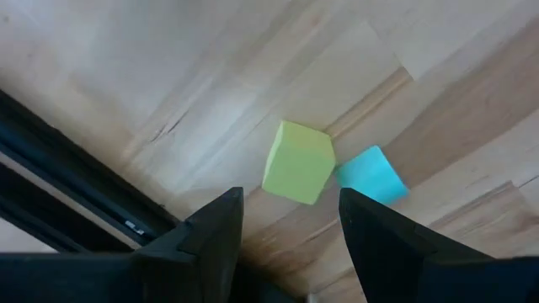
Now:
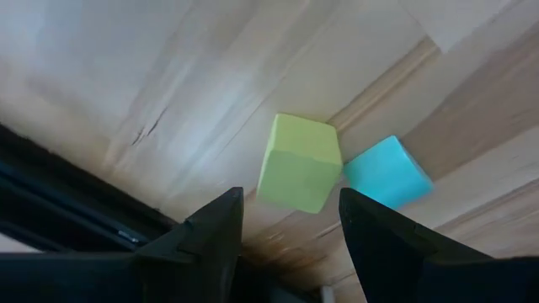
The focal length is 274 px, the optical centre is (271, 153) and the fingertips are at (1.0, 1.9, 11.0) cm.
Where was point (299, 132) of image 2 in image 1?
[301, 134]
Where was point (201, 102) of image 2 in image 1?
[219, 107]
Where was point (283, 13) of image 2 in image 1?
[292, 42]
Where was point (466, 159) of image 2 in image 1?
[435, 170]
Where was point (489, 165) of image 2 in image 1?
[453, 176]
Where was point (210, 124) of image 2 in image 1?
[224, 127]
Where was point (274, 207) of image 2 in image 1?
[270, 208]
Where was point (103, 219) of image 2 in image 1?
[113, 208]
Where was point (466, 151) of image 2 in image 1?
[434, 162]
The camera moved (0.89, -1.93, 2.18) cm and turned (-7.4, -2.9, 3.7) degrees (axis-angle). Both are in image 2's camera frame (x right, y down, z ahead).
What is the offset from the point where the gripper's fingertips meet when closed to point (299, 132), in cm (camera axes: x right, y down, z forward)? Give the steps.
Match in image 1: (301, 134)
Lens distortion: small
Without the rotation = (301, 134) rotated by (7.4, 2.9, -3.7) degrees = (313, 95)
Disparity in y = 95 − 132 = -37 px
Pixels from centre = 95 − 153 = -58 px
Depth = (focal length × move down − pixels from centre × move ahead) ÷ disparity = (274 × (-1.93) − (-58) × 2.18) ÷ (-37) = (-528.82 − (-126.44)) ÷ (-37) = -402.38 ÷ (-37) = 10.9 cm
Right of the camera = (x − centre x) × depth ÷ focal length = (299 − 271) × 10.9 ÷ 274 = 1.1 cm
Down from the camera = (y − centre y) × depth ÷ focal length = (132 − 153) × 10.9 ÷ 274 = -0.8 cm
Offset = (right, down, depth) − fingertips = (1.1, -0.8, 10.9) − (1.0, 1.9, 11.0) = (0.1, -2.7, -0.1) cm
Between the fingers? no
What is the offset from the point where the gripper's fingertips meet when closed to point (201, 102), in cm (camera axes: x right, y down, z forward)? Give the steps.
Match in image 1: (219, 107)
Lens distortion: small
Without the rotation = (219, 107) rotated by (7.4, 2.9, -3.7) degrees = (228, 73)
Disparity in y = 73 − 102 = -29 px
Pixels from centre = 73 − 153 = -80 px
Depth = (focal length × move down − pixels from centre × move ahead) ÷ disparity = (274 × (-1.93) − (-80) × 2.18) ÷ (-29) = (-528.82 − (-174.4)) ÷ (-29) = -354.42 ÷ (-29) = 12.2 cm
Right of the camera = (x − centre x) × depth ÷ focal length = (201 − 271) × 12.2 ÷ 274 = -3.1 cm
Down from the camera = (y − centre y) × depth ÷ focal length = (102 − 153) × 12.2 ÷ 274 = -2.3 cm
Offset = (right, down, depth) − fingertips = (-3.1, -2.3, 12.2) − (1.0, 1.9, 11.0) = (-4.1, -4.2, 1.2) cm
Between the fingers? no
